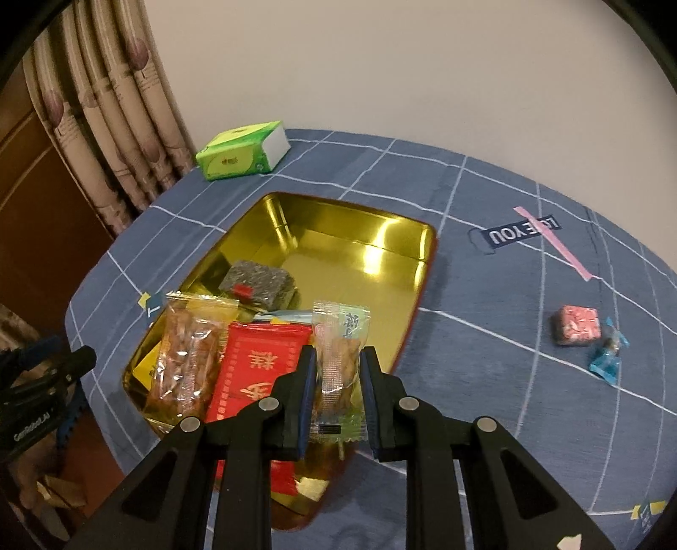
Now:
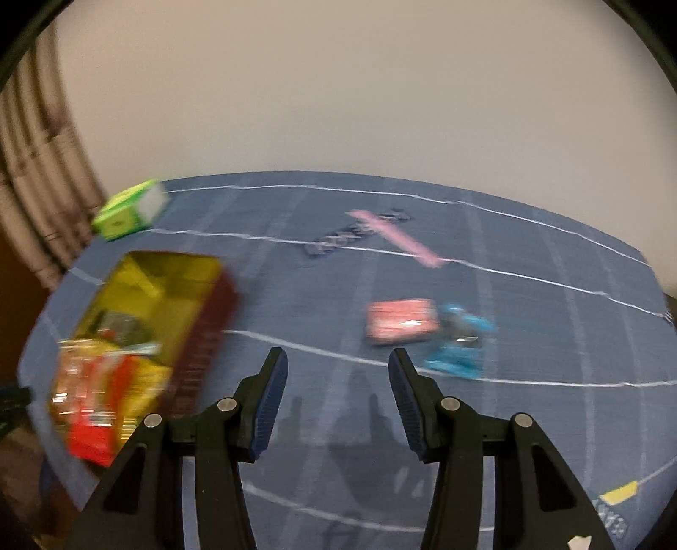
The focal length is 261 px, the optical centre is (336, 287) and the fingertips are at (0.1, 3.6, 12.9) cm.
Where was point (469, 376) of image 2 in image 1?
[610, 382]
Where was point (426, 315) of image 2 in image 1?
[597, 325]
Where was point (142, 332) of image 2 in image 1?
[292, 295]
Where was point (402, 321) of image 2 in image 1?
[584, 327]
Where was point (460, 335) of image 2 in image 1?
[616, 346]
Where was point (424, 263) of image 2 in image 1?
[579, 275]
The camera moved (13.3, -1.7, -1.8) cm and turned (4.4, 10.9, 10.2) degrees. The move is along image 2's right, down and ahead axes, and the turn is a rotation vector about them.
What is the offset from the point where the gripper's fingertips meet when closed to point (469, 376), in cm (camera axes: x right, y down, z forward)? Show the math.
Match in image 1: (610, 382)
Lens distortion: too large to triangulate
Depth ≈ 18.6 cm
Right of the camera ≈ 10.9 cm
Down from the camera ≈ 7.3 cm
Offset = (right, down, depth) − fingertips = (10.9, 7.3, 18.6) − (0.1, 3.6, 12.9) = (10.8, 3.7, 5.7) cm
Between the fingers? no
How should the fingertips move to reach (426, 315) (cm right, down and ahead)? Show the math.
Match in image 1: (597, 325)
Lens distortion: too large to triangulate
Depth ≈ 20.2 cm
Right of the camera ≈ 7.3 cm
Down from the camera ≈ 2.3 cm
Offset = (right, down, depth) − fingertips = (7.3, 2.3, 20.2) − (0.1, 3.6, 12.9) = (7.2, -1.3, 7.3) cm
Between the fingers? no
